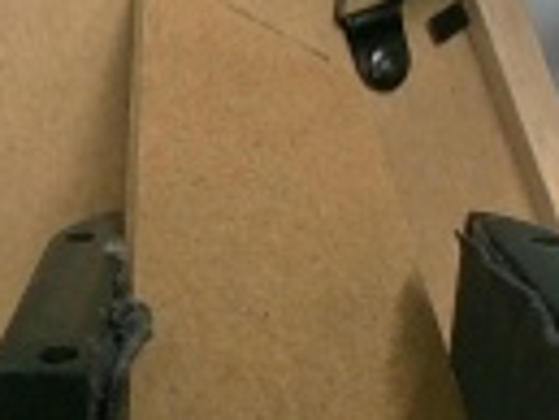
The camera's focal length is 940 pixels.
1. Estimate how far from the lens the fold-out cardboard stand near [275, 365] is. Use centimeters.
About 8.1 cm.
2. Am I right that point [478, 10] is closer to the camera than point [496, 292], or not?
no
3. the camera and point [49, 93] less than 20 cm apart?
yes
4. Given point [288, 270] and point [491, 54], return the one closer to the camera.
Point [288, 270] is closer.
